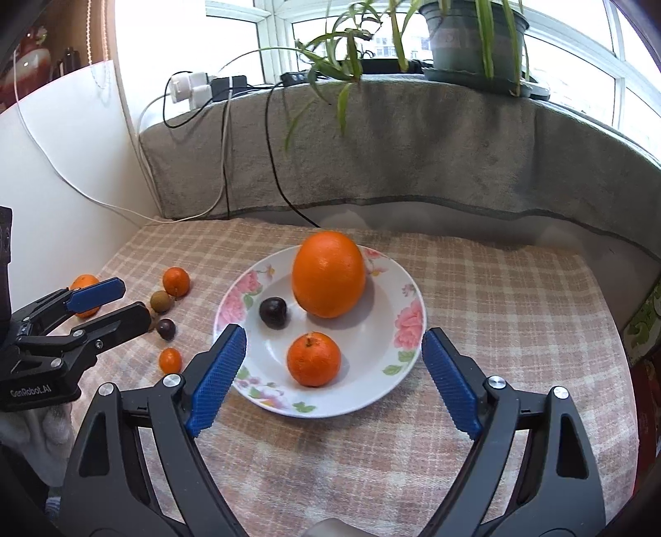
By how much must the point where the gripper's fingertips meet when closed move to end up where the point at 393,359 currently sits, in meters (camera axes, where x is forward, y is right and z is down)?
(0.041, 0.043, 0.035)

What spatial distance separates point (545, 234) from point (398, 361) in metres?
0.310

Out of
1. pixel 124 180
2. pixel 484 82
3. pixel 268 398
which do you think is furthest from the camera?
pixel 124 180

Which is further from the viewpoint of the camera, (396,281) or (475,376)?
(396,281)

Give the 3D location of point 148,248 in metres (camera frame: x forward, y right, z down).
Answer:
(0.373, -0.330, -0.022)

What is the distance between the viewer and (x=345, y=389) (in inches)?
6.37

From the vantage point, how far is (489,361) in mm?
177

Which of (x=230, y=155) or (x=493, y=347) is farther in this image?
(x=230, y=155)

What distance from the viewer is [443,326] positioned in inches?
8.36

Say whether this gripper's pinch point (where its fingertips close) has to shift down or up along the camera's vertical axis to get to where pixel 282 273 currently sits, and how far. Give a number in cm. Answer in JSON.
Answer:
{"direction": "up", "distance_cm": 2.4}

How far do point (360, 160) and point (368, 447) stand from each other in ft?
0.990

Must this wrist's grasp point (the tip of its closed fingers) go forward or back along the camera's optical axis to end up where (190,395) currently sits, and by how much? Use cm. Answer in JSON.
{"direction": "back", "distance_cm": 6.8}

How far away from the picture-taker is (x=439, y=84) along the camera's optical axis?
21.2 centimetres

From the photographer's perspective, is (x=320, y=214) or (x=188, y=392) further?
(x=320, y=214)

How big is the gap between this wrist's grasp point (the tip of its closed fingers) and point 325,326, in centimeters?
9.7

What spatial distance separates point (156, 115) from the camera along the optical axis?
14.91 inches

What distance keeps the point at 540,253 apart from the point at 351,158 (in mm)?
293

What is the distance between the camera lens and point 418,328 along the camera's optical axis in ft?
0.594

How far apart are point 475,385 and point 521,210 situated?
0.263 meters

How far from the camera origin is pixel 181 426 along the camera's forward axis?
49 mm

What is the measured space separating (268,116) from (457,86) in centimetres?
23.6

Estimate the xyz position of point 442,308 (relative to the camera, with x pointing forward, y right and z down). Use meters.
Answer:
(0.228, 0.107, 0.046)

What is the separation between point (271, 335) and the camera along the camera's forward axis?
0.222m

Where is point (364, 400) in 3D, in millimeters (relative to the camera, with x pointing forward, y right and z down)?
(145, 20, 89)

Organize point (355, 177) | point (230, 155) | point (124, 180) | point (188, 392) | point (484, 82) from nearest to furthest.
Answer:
point (188, 392), point (484, 82), point (355, 177), point (230, 155), point (124, 180)

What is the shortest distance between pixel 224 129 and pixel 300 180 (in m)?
0.139

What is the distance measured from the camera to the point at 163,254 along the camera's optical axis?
1.159 ft
